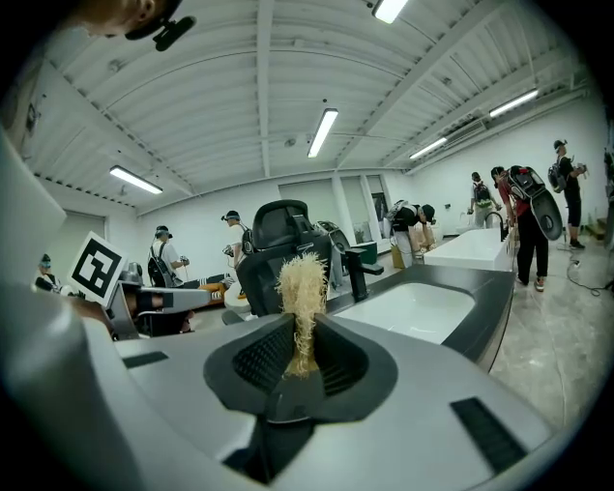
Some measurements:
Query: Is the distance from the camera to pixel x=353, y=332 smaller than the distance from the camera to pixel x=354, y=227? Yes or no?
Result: yes
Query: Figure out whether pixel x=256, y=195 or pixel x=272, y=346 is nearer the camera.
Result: pixel x=272, y=346
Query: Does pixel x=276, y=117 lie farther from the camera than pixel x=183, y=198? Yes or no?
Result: no
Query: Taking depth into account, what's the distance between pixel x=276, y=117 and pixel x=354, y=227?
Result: around 10.7 feet
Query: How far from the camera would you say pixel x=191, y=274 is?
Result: around 10.1 feet
